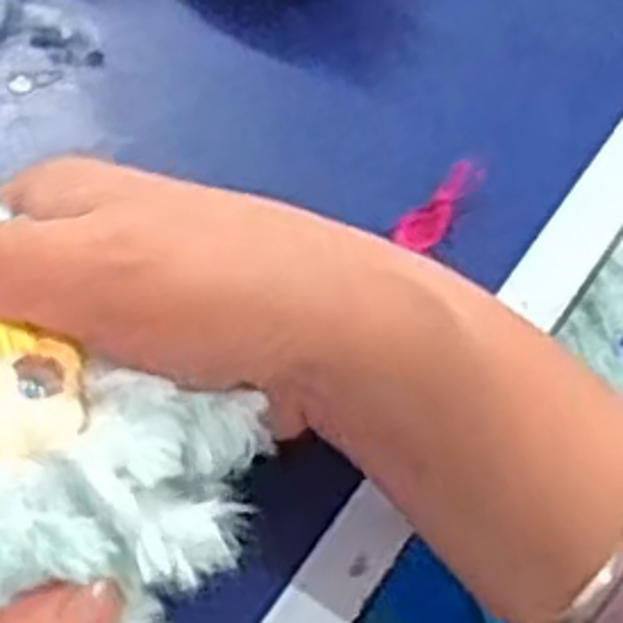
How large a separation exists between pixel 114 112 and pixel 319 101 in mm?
67

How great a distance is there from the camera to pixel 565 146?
42.6cm

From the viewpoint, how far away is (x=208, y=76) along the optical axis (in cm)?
43.5

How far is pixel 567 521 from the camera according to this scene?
32.2cm

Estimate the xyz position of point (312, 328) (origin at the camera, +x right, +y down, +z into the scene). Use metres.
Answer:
(0.000, 0.004, 0.302)

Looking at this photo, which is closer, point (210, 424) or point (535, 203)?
point (210, 424)

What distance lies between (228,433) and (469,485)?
0.199ft

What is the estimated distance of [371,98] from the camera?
0.43 metres

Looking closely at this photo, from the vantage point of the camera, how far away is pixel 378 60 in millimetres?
437

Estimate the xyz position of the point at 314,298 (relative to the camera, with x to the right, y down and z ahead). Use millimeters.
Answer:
(1, -3, 300)

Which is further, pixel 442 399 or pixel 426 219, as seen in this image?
pixel 426 219

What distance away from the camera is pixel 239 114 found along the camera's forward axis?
428 millimetres

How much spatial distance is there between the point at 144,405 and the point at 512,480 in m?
0.09

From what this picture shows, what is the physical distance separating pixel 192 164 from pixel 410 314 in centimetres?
13.3

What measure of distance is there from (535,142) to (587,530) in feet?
0.49

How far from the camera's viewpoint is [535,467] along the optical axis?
1.046 feet

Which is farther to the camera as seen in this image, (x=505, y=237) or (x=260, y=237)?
(x=505, y=237)

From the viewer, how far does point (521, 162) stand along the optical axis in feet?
1.38

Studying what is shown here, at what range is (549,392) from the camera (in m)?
0.32

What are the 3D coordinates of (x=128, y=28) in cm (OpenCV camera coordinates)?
(-6.2, -9.6, 44.3)

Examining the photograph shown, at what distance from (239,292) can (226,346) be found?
14 millimetres
